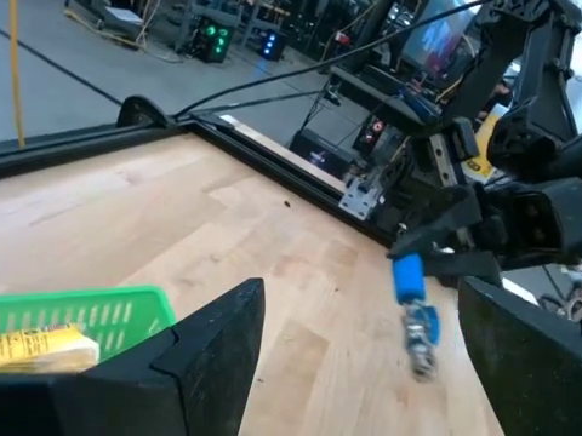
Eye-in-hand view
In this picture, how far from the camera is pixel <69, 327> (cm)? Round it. ~24 cm
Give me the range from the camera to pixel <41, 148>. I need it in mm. ~433 mm
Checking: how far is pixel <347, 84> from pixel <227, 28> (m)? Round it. ~3.88 m
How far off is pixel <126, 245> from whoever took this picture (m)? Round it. ~0.39 m
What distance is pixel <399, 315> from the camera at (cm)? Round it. ~49 cm
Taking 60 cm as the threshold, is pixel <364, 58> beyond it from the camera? yes
